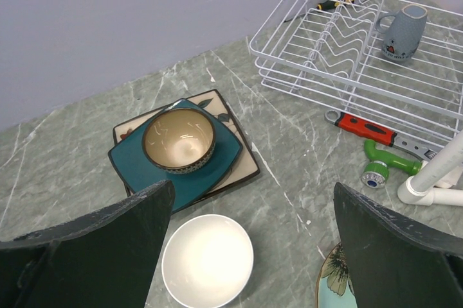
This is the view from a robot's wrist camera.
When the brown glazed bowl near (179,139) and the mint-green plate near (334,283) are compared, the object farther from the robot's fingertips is the brown glazed bowl.
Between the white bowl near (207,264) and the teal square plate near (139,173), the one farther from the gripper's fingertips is the teal square plate.
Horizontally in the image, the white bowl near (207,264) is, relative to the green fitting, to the left.
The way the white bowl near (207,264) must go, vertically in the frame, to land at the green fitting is up.
